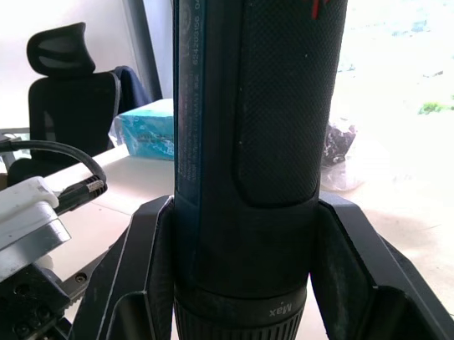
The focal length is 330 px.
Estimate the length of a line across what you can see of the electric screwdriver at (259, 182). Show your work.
Real size ≈ 3.3 cm
Endpoints: (175, 182), (318, 182)
Size in pixels = 318 − 175 = 143 px
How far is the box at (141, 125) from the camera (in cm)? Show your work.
Real size ≈ 10.2 cm
Endpoints: (141, 107), (141, 156)
Size in pixels = 156 − 107 = 49 px
Distance from the camera = focal length × real size / size in pixels = 330 × 10.2 / 49 = 68.7 cm
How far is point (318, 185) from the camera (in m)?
0.076
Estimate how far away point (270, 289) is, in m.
0.078
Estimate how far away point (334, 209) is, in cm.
7.6
